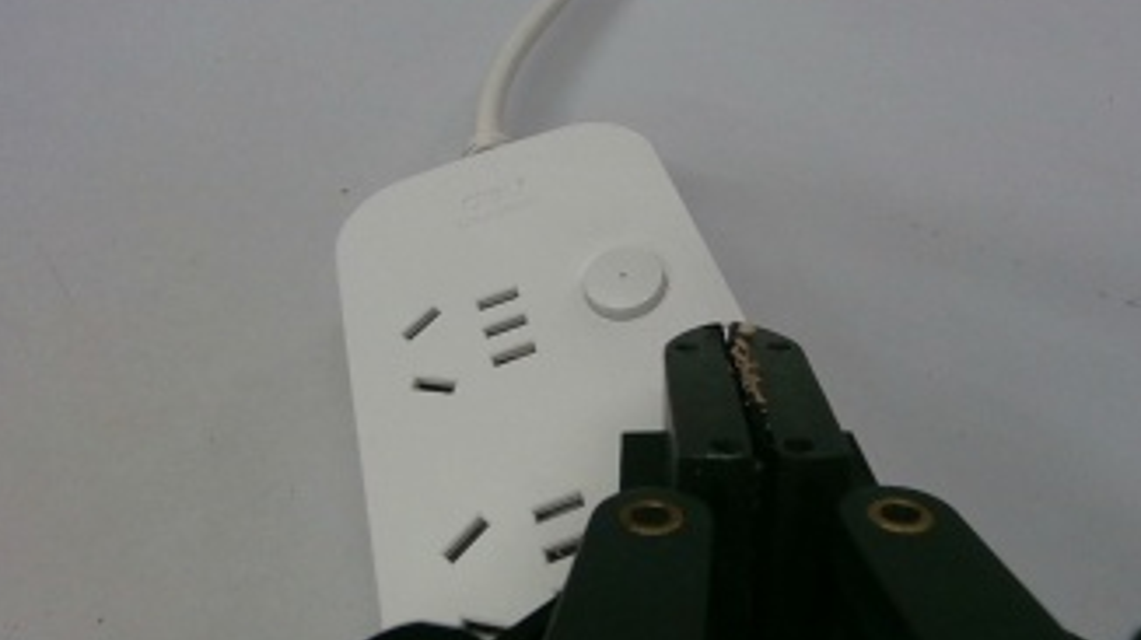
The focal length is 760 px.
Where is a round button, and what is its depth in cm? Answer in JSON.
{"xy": [624, 281], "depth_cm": 13.2}
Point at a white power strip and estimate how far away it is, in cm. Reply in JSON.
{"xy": [526, 267], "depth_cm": 14.0}
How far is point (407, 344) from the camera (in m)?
0.133
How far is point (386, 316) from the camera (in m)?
0.137
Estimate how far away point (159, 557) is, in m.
0.149
